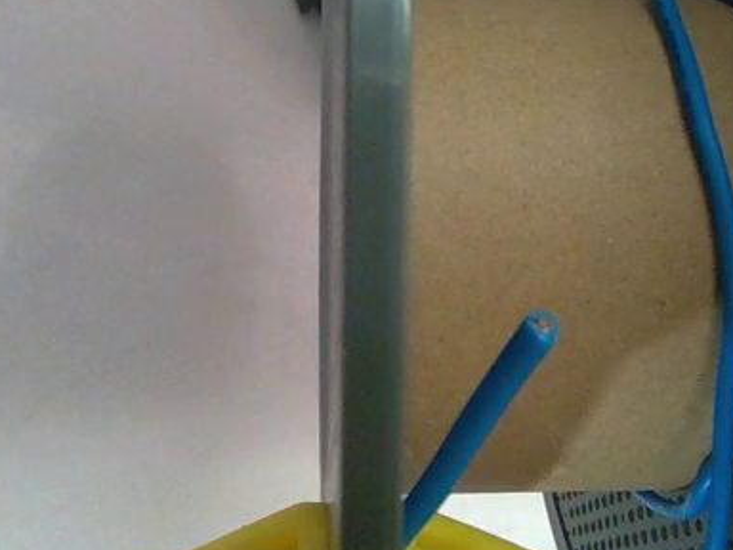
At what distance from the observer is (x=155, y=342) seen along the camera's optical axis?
308 millimetres

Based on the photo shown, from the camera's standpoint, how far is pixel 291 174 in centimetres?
33.8

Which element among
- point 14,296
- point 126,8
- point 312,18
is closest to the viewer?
point 14,296

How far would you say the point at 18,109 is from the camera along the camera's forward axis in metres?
0.285

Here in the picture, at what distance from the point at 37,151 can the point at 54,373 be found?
8.7cm

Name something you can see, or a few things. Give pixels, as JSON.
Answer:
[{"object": "blue cable", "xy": [728, 285]}, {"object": "spool", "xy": [575, 228]}]

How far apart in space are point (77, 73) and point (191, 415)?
0.483ft

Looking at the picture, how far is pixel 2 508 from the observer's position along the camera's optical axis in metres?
0.280

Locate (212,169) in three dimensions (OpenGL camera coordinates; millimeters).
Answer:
(-66, 46, -321)

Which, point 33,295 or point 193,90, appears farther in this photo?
point 193,90

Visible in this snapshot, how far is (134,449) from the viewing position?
303 mm

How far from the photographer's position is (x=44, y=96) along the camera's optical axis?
0.950ft

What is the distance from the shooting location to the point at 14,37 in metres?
0.285

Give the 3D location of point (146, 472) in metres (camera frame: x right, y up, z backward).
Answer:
(-0.090, -0.081, -0.305)

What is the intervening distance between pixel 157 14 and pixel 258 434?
0.605 ft

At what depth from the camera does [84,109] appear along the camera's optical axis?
0.297m

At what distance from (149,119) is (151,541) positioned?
17.4cm

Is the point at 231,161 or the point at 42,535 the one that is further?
the point at 231,161
